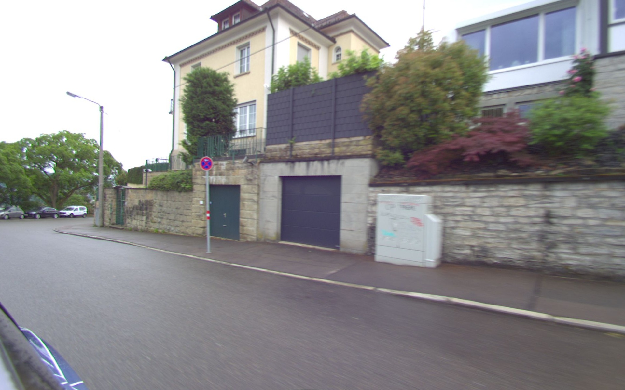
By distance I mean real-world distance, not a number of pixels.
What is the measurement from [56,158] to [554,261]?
7143cm

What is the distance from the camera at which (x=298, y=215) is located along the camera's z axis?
10.8m

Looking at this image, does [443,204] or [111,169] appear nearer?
[443,204]

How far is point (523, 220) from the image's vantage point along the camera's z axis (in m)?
6.68

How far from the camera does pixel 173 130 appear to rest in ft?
82.4

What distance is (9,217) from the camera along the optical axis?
38622 millimetres

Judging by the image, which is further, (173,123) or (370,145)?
(173,123)

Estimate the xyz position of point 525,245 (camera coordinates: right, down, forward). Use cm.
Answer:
(444, 102, 661)

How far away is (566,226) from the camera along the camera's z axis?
6185 millimetres

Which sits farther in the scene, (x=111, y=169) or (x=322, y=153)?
(x=111, y=169)

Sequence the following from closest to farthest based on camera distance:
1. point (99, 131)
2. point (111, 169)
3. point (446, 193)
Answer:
point (446, 193)
point (99, 131)
point (111, 169)

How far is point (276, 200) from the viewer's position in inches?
439

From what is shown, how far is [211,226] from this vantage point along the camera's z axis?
13.8m

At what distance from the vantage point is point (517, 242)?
6.69 m

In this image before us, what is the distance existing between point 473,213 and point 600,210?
2.10 m

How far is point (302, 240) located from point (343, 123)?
12.6 feet

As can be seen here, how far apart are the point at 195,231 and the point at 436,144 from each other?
1053 cm

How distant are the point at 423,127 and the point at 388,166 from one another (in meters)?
1.50

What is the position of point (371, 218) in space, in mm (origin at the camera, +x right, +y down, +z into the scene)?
(1739, 643, 8796)

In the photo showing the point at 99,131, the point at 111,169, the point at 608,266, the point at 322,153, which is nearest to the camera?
the point at 608,266

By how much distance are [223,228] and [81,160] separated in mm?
59185

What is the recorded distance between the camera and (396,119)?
838cm

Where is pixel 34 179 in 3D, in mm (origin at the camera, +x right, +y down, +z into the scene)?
(-38539, -1975, 45730)
